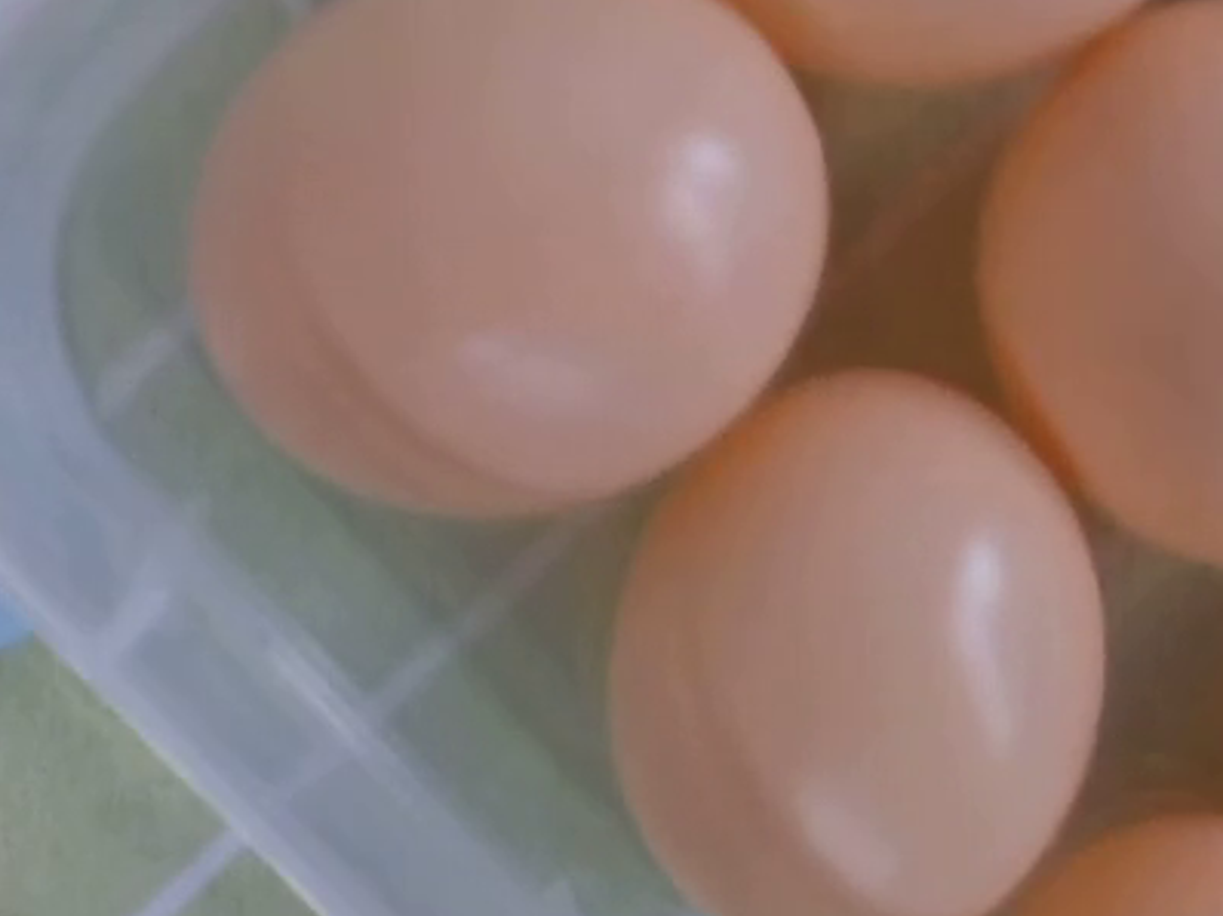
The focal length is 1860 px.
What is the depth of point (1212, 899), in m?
0.176
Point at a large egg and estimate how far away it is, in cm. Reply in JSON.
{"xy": [508, 256], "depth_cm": 14.0}
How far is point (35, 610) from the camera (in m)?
0.182
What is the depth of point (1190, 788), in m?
0.195
